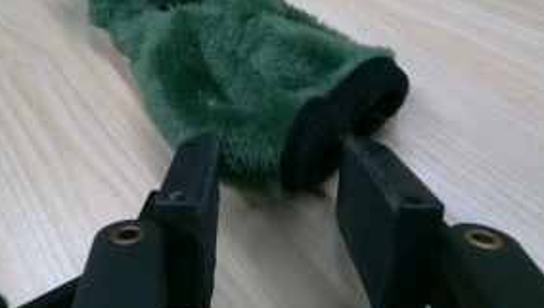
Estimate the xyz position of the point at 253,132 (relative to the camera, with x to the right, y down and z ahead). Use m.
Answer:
(-0.004, -0.005, 0.098)

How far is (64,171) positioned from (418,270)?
0.118 meters

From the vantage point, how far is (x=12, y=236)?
130 mm

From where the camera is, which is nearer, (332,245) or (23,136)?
(332,245)

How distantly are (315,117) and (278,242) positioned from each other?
0.040 m

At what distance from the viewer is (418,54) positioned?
0.465 ft

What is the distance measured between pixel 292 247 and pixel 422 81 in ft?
0.224

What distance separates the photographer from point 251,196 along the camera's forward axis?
0.124 meters

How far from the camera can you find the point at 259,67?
0.374 ft

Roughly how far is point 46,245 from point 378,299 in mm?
102

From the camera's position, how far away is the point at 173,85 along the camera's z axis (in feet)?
0.366

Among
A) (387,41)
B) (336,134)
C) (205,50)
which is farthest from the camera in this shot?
(387,41)

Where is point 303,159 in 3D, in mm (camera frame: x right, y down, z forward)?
(7, 1, 96)

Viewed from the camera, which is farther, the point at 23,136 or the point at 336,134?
the point at 23,136

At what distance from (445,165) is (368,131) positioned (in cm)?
2.6

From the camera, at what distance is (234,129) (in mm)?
100

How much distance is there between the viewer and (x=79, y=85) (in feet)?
0.514

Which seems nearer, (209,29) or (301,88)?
(301,88)

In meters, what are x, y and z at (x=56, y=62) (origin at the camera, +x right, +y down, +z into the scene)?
(-0.090, -0.038, 0.165)

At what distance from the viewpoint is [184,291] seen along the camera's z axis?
0.070 meters

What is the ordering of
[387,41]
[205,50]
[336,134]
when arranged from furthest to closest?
[387,41] → [205,50] → [336,134]

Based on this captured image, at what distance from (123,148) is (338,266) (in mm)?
80

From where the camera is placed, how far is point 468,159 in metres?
0.122
